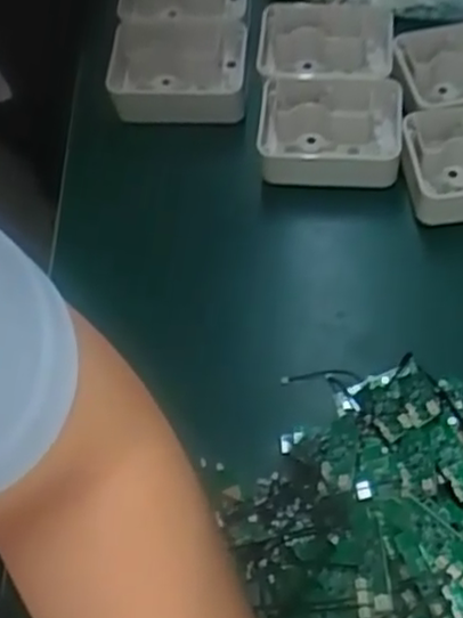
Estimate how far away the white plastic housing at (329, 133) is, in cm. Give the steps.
Opposite edges: (257, 133), (401, 133)
Actual size ≈ 13.1 cm
Size in the image = 401 − 257 = 144 px
Focal length ≈ 770 px
Distance from the camera = focal length × actual size / size in the image = 770 × 13.1 / 144 = 70.0 cm
